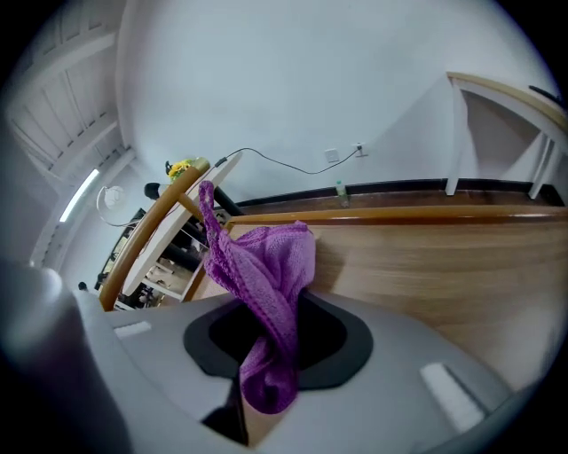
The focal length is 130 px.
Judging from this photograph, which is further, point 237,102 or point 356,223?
point 237,102

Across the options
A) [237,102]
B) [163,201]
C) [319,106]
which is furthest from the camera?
[237,102]

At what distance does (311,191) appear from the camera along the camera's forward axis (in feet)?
3.674

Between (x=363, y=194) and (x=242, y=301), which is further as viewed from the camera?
(x=363, y=194)

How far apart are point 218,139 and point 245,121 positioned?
0.389 metres

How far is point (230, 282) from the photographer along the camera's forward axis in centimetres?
7.5

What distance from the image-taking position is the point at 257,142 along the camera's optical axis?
0.937 metres

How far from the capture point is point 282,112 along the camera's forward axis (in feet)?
2.247

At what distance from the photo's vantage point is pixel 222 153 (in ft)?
3.874

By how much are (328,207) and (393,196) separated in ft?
1.590

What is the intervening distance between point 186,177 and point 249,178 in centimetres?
120.3

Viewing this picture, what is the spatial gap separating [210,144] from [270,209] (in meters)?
0.921

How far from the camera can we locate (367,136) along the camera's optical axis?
1.994 ft

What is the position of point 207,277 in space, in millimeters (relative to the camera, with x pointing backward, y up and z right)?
(-192, -91, -127)

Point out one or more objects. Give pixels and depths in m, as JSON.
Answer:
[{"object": "purple cloth", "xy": [262, 283], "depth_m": 0.076}]

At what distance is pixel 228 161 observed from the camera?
1.463ft

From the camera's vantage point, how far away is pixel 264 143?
922 millimetres

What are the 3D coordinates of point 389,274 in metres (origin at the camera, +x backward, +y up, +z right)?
(-0.083, -0.040, 0.080)
